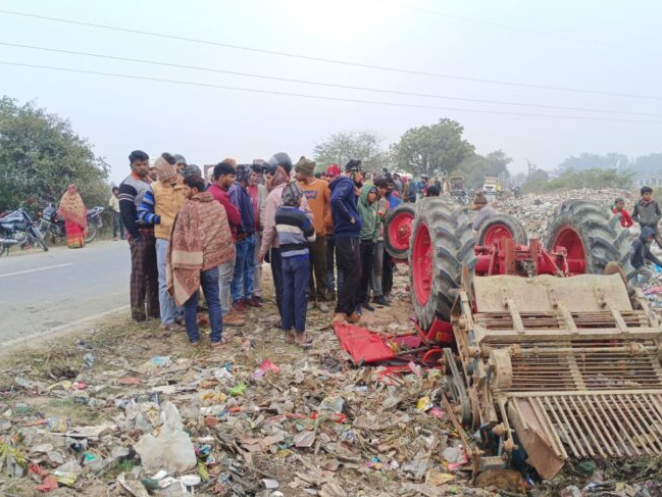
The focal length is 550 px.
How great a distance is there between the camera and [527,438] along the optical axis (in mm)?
3119

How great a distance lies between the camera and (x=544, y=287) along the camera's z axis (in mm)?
4188

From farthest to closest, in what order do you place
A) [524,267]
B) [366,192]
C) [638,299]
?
[366,192], [524,267], [638,299]

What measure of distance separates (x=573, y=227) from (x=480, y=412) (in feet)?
9.06

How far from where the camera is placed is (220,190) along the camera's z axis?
647 cm

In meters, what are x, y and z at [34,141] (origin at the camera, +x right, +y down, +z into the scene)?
(-8.96, -3.24, 17.35)

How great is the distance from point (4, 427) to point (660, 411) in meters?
4.16

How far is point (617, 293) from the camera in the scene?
4.17 meters

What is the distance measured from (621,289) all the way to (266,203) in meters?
3.77

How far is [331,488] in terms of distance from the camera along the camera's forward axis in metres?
3.34

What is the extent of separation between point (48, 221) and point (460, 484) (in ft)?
51.1

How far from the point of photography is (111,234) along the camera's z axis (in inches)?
751

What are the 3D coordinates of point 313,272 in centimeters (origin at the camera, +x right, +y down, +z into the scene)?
(-24, 35, 795)

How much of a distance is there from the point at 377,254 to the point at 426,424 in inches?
146

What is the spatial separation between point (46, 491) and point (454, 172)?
48641 millimetres

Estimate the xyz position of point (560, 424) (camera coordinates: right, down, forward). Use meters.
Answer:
(1.38, 1.06, 3.27)

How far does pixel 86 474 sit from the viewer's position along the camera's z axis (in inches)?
127

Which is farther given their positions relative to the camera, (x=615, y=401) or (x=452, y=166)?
(x=452, y=166)

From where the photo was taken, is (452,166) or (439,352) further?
(452,166)

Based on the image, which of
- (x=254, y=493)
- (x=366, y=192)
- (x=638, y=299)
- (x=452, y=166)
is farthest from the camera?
(x=452, y=166)

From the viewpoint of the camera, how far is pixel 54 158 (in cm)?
1764

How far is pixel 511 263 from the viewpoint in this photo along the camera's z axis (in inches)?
199

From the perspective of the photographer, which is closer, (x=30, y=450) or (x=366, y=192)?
(x=30, y=450)
